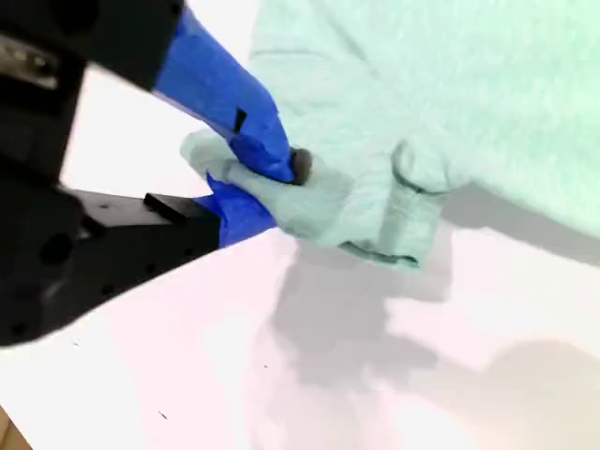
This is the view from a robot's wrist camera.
For this image, determine the depth of pixel [409, 402].
around 114 mm
Estimate the distance that separates pixel [427, 326] and pixel [453, 338].
around 8 mm
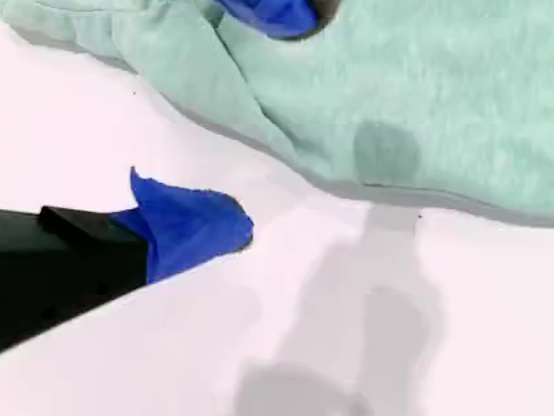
For this image, determine the depth of pixel [41, 194].
around 232 mm
Estimate the distance that separates pixel [413, 394] and pixel [317, 291].
around 43 mm
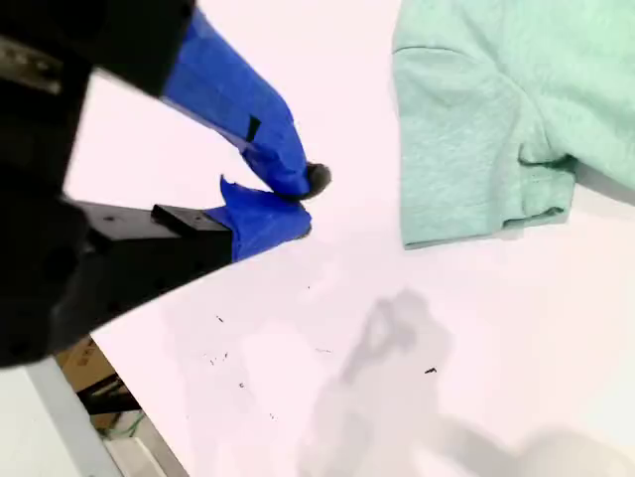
For this image, determine the depth of pixel [406, 342].
around 169 mm
Estimate the distance that separates pixel [561, 31] and pixel [593, 282].
around 89 mm
